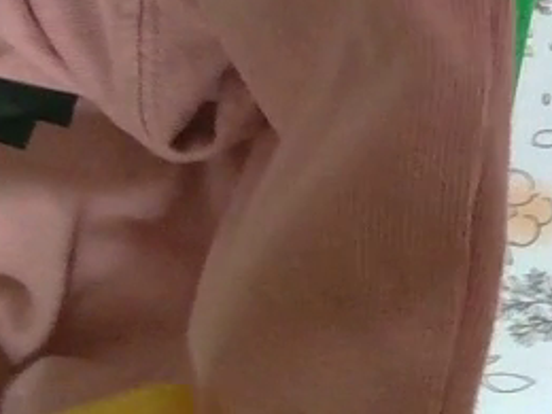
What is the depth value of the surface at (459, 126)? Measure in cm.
Its depth is about 7.9 centimetres.
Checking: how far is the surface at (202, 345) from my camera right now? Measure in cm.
9.6 centimetres, roughly.
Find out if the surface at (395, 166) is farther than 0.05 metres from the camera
Yes.
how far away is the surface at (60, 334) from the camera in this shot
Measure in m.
0.184 metres, roughly.
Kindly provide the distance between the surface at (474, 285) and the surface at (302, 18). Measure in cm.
Straight line: 3.6 centimetres.
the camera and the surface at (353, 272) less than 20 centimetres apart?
Yes.
